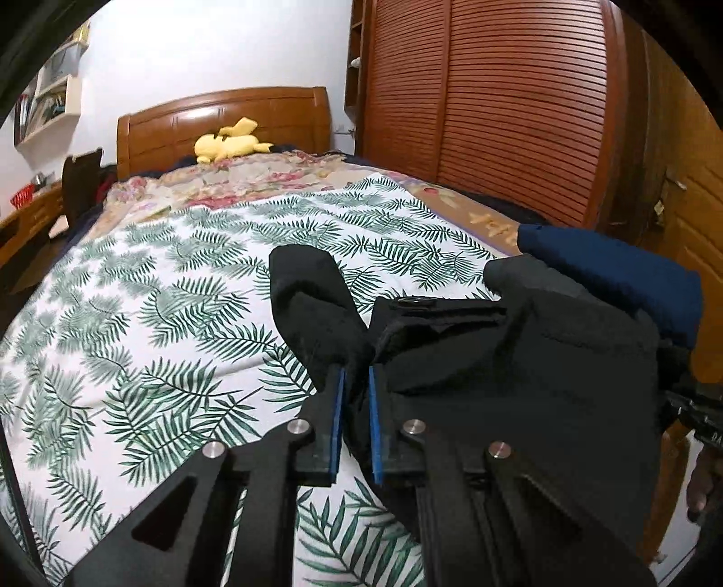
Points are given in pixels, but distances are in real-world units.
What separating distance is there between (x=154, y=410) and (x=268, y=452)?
256mm

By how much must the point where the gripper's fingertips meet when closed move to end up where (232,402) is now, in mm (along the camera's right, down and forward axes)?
(-126, 68, 113)

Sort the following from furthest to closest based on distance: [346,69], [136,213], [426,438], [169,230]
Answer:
[346,69] → [136,213] → [169,230] → [426,438]

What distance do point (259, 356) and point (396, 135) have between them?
1331mm

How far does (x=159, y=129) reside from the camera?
1135mm

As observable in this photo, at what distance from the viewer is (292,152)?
1.435m

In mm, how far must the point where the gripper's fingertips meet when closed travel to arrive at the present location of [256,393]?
173

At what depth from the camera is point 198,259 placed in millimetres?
483

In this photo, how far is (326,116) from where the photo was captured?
5.349 feet

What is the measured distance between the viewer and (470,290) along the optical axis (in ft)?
1.375

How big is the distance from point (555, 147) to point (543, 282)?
21.76 inches

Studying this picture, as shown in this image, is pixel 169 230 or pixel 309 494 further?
pixel 169 230

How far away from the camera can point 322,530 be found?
145 mm

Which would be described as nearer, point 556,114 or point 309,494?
point 309,494

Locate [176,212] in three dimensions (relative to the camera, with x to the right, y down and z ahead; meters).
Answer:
(-0.578, -0.276, 0.708)

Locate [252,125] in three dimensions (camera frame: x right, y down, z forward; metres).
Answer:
(-0.630, -1.042, 1.325)

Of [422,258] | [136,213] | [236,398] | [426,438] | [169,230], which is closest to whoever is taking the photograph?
[426,438]

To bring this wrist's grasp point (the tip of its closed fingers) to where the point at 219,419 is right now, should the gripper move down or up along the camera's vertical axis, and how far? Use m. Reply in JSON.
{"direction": "down", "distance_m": 0.080}

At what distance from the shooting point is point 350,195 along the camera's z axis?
832 millimetres

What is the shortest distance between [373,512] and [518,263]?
0.392 meters

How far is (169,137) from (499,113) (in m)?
1.751

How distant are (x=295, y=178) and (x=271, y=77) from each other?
3.442ft

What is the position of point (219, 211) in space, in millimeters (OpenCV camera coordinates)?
(-416, -265, 724)

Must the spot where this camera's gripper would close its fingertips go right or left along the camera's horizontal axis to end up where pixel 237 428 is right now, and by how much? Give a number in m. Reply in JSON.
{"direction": "left", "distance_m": 0.112}

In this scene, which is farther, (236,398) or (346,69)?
(346,69)

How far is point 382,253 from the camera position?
50.5cm

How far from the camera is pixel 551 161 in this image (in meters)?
0.588
